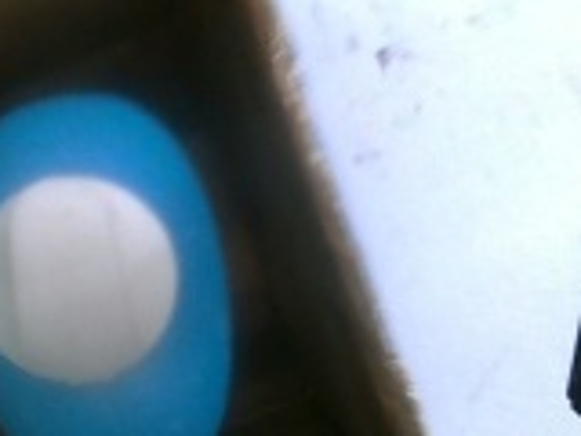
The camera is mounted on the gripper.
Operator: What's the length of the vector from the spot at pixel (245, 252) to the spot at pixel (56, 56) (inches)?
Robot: 4.2 inches or so.
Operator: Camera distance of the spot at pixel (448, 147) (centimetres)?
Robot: Looks like 33.5 centimetres.
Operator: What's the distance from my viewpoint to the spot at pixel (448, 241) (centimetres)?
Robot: It's 33.5 centimetres away.
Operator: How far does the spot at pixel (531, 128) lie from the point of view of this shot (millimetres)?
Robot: Somewhere near 341 millimetres.
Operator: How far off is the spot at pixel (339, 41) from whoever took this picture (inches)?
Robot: 12.8 inches, roughly.
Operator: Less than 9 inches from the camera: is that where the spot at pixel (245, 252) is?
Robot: no
